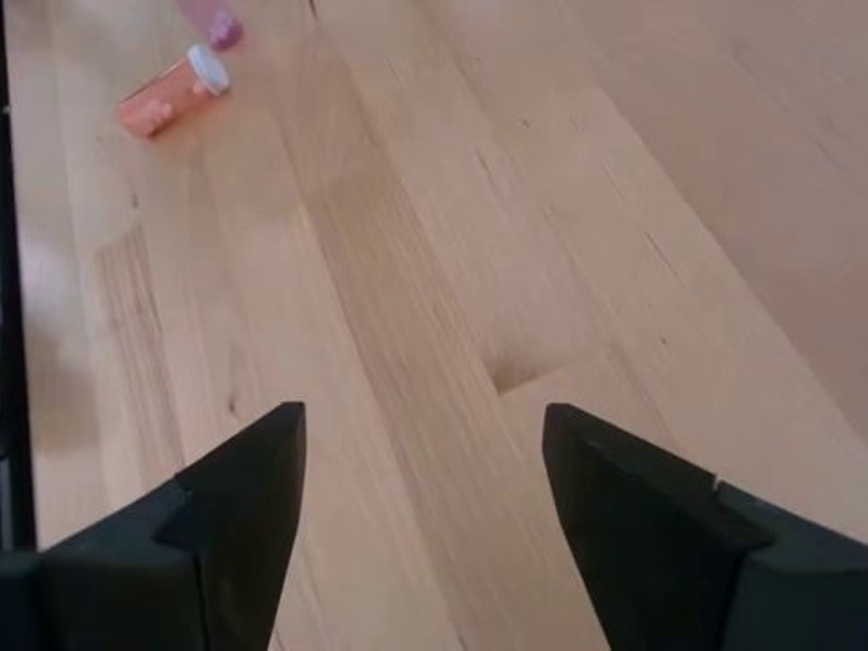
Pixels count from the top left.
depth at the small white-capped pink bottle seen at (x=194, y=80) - 0.331 metres
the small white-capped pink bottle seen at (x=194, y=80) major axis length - 0.067 metres
